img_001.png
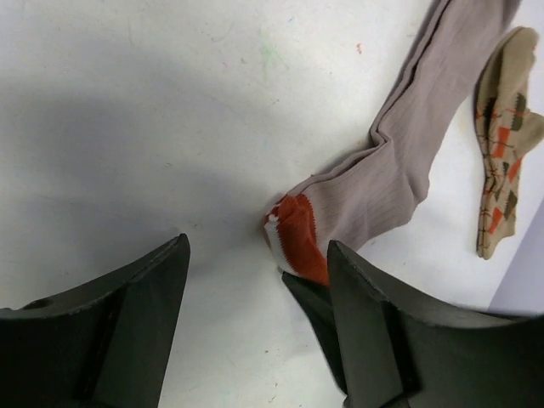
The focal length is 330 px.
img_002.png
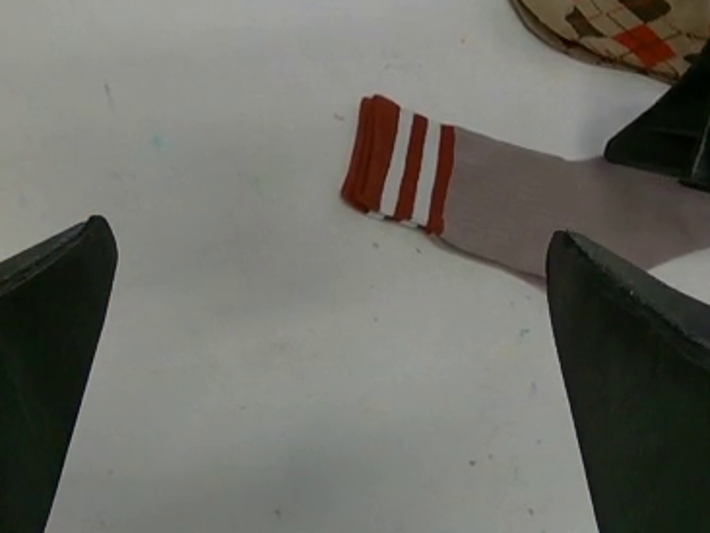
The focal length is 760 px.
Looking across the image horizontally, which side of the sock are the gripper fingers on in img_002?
left
